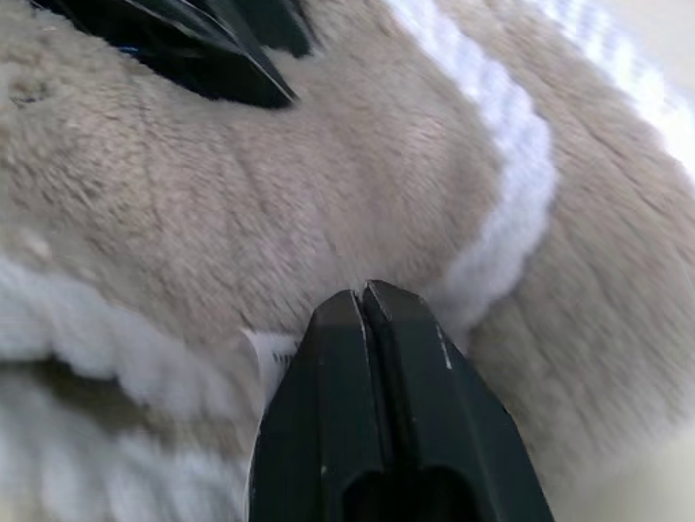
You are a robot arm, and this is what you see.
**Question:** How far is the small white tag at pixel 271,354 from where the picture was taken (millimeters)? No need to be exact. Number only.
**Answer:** 80

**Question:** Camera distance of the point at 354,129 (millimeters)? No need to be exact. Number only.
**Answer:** 106

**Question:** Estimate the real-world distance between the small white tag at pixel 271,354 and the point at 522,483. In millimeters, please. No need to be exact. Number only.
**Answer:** 39

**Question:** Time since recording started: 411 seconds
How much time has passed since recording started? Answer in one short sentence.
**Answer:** 411 seconds have passed since recording started.

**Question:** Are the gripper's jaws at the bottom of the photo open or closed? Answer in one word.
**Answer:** Closed

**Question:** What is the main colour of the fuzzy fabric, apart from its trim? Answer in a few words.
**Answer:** Beige or light brown

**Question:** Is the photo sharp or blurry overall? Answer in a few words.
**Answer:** Somewhat blurry

